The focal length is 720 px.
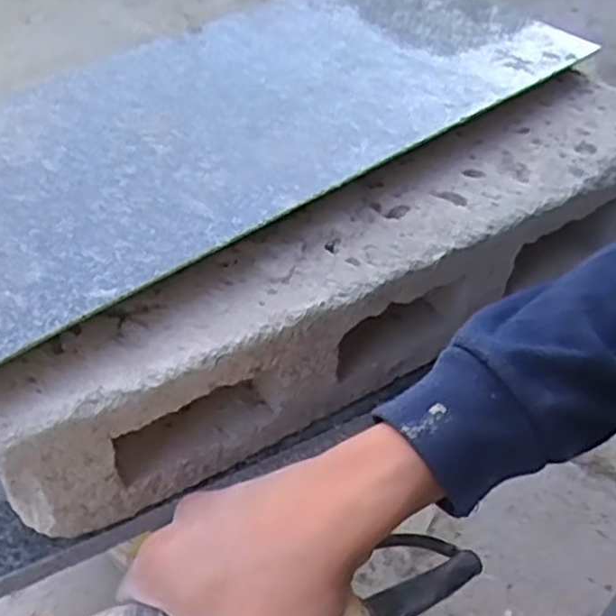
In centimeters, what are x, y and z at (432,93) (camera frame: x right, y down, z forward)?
(6.8, -11.7, 40.4)

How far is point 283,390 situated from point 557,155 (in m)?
0.200

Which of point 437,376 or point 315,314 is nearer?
point 437,376

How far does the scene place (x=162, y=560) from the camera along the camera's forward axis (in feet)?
0.889

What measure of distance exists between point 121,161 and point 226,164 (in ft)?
0.167

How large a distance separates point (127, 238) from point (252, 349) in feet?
0.233

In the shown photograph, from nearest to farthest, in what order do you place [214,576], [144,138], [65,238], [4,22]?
[214,576] < [65,238] < [144,138] < [4,22]

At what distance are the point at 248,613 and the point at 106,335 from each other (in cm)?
12.5

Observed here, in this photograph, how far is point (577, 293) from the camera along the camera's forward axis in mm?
271

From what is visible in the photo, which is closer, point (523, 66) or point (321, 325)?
point (321, 325)

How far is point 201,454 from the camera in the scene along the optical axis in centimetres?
33.9

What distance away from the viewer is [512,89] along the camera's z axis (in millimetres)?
405

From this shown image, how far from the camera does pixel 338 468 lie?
0.816 ft

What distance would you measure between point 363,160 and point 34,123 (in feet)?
0.552

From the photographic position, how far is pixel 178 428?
34.6 cm

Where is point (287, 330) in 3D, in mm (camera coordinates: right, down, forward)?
(-9, 10, 311)

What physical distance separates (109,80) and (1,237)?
0.448ft

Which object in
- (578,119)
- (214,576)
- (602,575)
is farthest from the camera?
(602,575)

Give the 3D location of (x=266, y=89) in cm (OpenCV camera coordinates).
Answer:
(-2.3, -11.8, 39.6)

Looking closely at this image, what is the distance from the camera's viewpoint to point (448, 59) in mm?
427

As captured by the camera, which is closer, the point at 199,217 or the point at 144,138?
the point at 199,217

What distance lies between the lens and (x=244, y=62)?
16.67 inches

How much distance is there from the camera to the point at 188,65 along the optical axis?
0.414 metres
